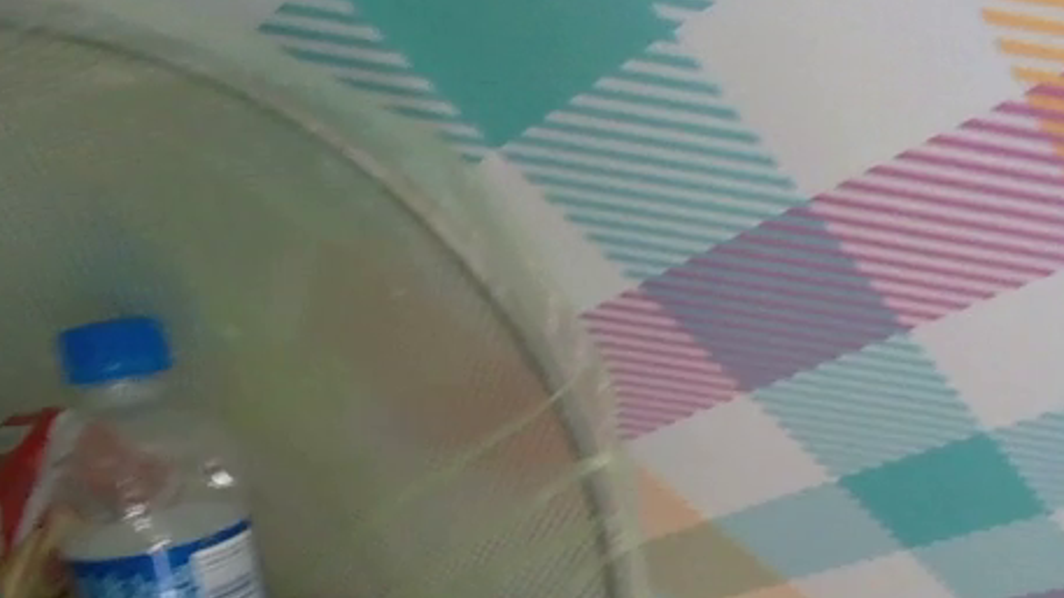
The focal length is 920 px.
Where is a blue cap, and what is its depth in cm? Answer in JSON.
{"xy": [124, 347], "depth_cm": 29.0}
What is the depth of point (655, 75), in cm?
32.7
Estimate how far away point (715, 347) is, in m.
0.437
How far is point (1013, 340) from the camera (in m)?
0.413
